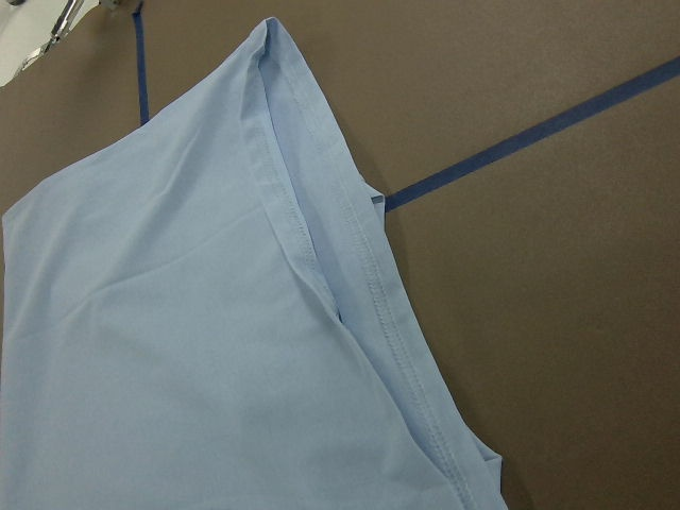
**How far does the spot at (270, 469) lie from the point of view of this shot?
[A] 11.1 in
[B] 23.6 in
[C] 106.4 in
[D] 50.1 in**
[A]

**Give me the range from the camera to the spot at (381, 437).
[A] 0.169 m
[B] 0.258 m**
[B]

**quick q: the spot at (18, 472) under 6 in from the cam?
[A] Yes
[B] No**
[B]

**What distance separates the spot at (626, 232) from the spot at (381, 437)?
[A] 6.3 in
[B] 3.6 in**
[A]

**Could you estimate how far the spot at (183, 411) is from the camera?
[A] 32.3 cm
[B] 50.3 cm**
[A]

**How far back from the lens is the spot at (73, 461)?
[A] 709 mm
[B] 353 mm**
[B]

